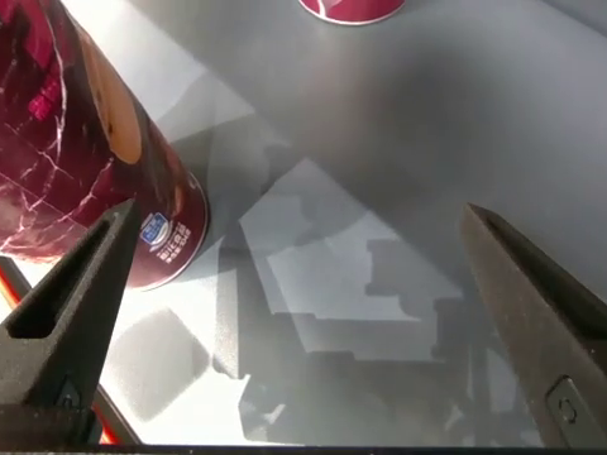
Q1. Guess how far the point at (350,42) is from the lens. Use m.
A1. Approximately 0.229m

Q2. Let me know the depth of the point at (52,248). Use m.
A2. Approximately 0.117m

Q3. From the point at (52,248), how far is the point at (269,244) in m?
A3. Approximately 0.099m

